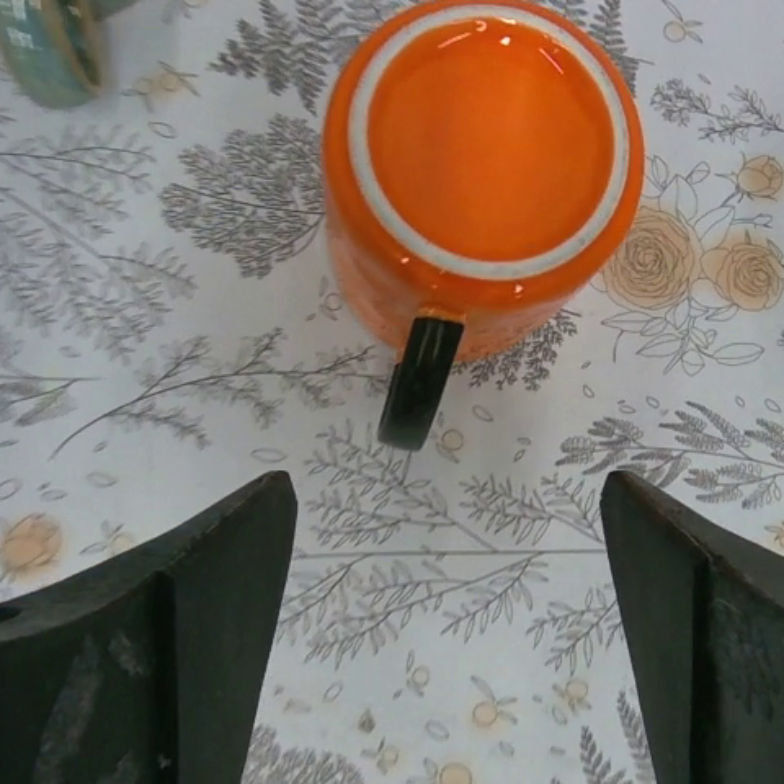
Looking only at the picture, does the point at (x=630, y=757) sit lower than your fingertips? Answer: yes
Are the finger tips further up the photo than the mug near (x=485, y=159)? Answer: no
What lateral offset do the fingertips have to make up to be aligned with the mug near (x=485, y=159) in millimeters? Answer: 9 right
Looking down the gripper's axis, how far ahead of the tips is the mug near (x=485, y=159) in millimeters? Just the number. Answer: 74
